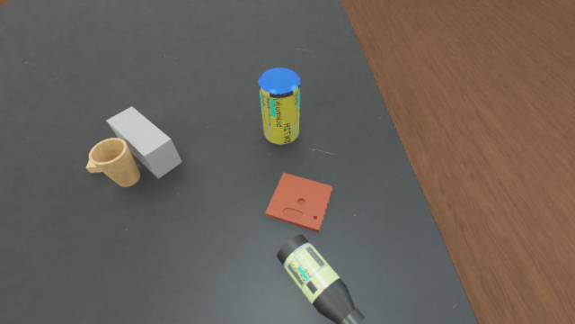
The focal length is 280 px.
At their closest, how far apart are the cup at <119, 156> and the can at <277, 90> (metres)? 0.22 meters
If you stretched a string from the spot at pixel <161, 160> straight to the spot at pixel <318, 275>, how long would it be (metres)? 0.31 meters
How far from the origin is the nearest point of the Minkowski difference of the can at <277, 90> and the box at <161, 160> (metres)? 0.15 meters
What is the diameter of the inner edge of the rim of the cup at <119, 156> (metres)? 0.05 meters
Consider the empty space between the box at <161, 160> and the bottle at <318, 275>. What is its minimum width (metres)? 0.25 meters
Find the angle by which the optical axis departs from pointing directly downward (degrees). 39 degrees
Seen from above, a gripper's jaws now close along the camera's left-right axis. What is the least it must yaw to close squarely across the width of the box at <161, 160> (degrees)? 47 degrees
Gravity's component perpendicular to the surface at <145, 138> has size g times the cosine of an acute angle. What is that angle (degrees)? 0 degrees
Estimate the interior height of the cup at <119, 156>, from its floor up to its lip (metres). 0.07 meters
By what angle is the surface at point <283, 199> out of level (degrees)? 0 degrees
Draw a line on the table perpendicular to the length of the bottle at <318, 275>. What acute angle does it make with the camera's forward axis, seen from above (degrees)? 52 degrees
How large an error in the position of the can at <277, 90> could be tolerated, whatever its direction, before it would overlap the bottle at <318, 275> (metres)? 0.19 meters
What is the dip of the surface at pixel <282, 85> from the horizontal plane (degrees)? 1 degree
